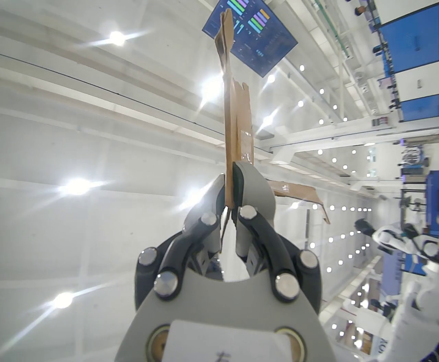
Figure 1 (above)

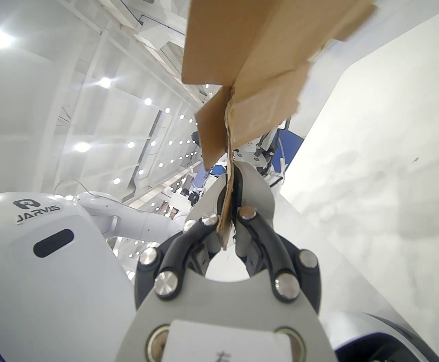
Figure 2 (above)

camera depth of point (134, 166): 21.1 feet.
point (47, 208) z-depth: 0.8 feet.
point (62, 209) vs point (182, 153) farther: Point (182, 153).
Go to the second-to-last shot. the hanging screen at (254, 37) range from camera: 9.7 feet.
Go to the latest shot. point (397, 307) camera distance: 0.6 feet.
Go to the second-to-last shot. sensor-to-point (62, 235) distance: 10.0 feet.
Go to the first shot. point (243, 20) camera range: 8.8 feet.
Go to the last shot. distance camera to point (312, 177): 1.7 feet.
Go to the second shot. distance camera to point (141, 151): 21.9 feet.
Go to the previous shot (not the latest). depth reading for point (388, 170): 19.4 feet.
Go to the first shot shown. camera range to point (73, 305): 10.1 feet.
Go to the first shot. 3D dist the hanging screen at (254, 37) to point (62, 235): 17.6 feet.
